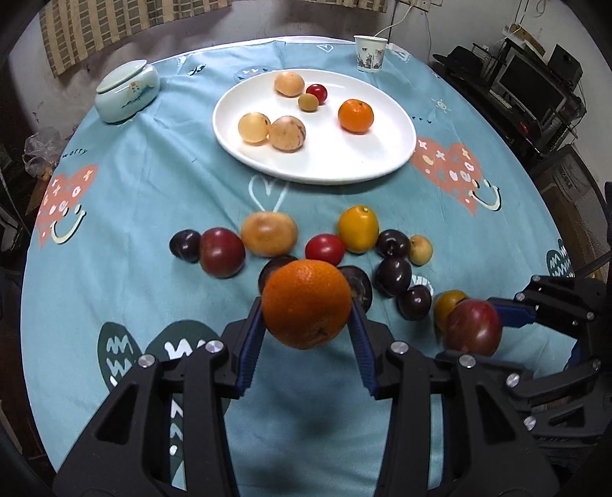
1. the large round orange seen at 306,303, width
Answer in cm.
about 4.0 centimeters
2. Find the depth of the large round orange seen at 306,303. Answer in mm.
about 93 millimeters
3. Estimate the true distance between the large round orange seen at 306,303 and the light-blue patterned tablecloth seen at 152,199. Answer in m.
about 0.217 meters
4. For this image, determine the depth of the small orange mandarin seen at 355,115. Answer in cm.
about 24.9 centimeters
